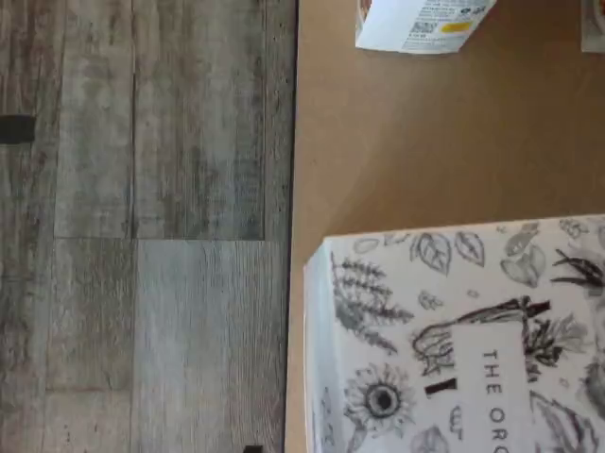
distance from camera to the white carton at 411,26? Approximately 28.2cm.
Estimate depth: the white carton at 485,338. It's 12.0cm away.
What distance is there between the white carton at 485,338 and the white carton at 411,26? It's about 20.5cm.
